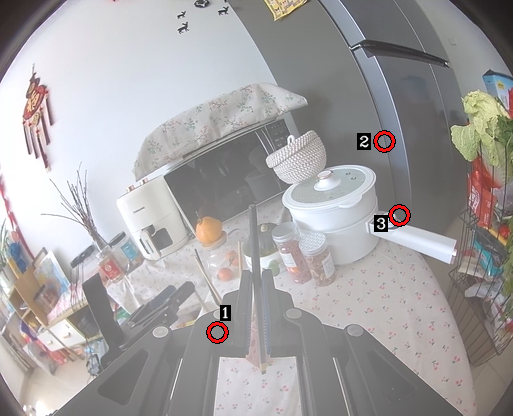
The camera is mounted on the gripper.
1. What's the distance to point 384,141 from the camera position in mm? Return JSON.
{"value_mm": 449}
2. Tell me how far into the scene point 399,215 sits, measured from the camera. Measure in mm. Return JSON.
{"value_mm": 536}
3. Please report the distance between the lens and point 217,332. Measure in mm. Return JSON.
{"value_mm": 67}
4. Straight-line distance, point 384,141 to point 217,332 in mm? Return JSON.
{"value_mm": 613}
